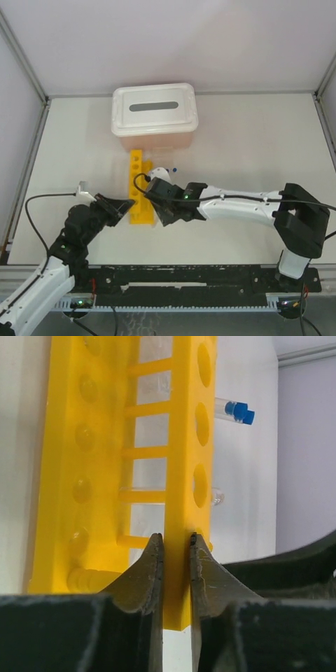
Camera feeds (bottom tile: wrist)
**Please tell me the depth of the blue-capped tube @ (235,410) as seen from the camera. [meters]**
0.251 m.

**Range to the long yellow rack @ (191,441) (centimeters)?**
13.8 cm.

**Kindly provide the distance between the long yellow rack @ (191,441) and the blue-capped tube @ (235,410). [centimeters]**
13.2 cm.

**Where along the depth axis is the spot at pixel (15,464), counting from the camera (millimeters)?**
165 mm.

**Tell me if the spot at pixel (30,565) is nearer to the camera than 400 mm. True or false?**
True.

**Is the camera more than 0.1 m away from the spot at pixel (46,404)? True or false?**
True.

